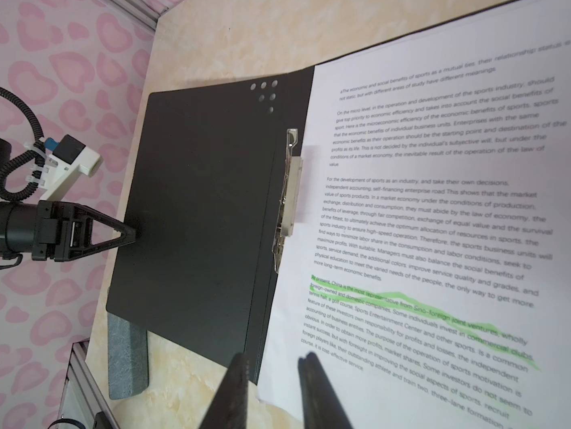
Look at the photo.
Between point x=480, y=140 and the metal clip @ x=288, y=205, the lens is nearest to point x=480, y=140.
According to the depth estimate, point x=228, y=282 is 30.4 cm from the camera.
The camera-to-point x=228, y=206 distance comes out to 32.0 cm.
